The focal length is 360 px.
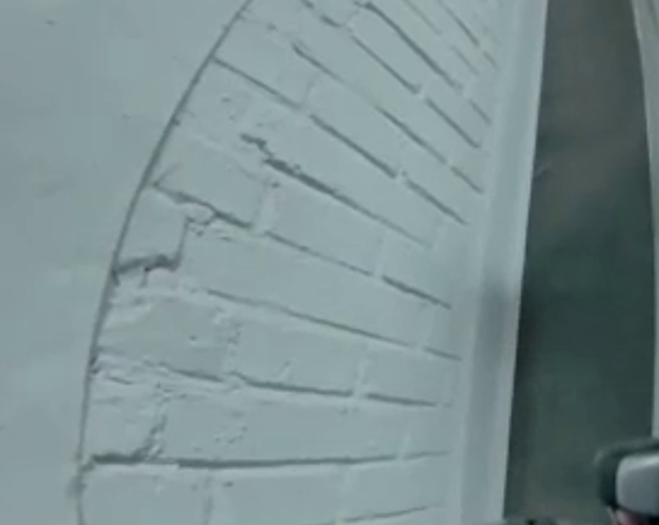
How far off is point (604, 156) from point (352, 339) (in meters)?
0.451

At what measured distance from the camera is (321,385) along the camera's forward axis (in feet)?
1.105

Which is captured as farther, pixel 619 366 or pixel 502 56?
pixel 502 56

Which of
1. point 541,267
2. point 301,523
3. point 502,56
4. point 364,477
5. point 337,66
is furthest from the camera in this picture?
point 502,56

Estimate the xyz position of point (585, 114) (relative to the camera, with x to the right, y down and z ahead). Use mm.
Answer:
(386, -272, 501)

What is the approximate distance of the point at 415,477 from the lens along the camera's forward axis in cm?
36.4

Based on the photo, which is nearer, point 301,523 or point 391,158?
point 301,523

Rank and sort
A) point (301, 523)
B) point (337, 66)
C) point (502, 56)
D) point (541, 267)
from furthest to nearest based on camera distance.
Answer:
point (502, 56)
point (541, 267)
point (337, 66)
point (301, 523)

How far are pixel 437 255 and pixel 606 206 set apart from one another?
253 mm

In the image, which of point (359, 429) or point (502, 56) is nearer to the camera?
point (359, 429)

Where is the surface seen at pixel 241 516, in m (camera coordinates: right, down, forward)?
(-0.088, 0.194, 0.273)

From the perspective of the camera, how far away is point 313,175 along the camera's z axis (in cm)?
37.7

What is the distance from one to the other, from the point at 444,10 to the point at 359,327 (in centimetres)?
51.8

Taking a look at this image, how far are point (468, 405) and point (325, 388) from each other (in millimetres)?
204

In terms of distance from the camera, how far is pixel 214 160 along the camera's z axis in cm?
32.9

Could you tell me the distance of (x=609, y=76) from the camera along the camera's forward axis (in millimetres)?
488

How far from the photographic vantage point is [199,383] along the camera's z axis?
28.7cm

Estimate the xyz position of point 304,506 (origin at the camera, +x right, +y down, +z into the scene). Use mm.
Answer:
(-39, 211, 300)

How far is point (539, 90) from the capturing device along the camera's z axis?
61.3 centimetres

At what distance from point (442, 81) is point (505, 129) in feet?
0.476

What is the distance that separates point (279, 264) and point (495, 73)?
52.4 cm

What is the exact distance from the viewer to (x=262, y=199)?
34.5 centimetres

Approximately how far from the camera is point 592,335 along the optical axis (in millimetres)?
363
